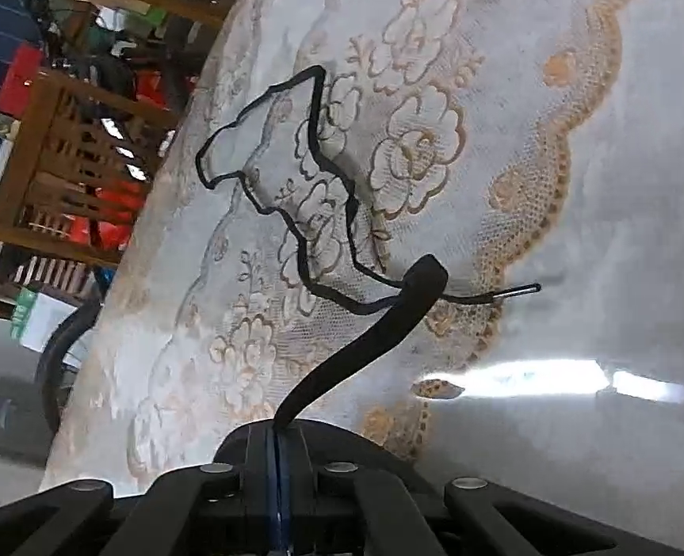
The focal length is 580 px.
Need depth of point 113,180 from the camera. Give it in cm. Roughly is fine. -> 140 cm
So how far away from us is point 177,29 in this picture? Give it in cm. Roughly is fine. -> 147 cm
Please tell me whether point 423,108 or point 204,536 is farther from the camera. -> Point 423,108
Compute the depth of point 416,432 in camera coordinates. Give it in cm. Roughly is fine. -> 24 cm
Give the depth of point 19,352 relative to the camera. Give it in cm. Roughly is fine. -> 221 cm
